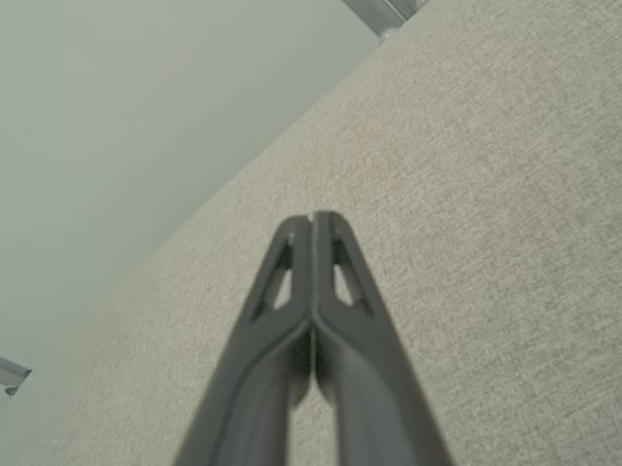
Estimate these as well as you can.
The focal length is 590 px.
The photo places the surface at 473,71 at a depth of three hundred eighteen millimetres.
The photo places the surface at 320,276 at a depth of eighty-seven millimetres.
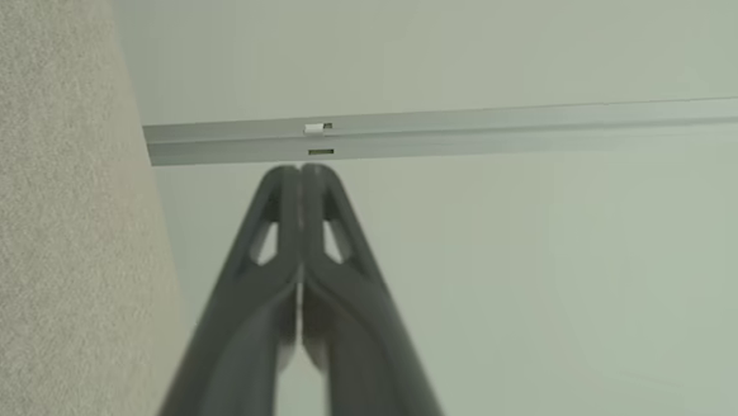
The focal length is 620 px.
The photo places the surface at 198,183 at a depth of eight hundred sixty-two millimetres.
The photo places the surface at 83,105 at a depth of three hundred twenty millimetres.
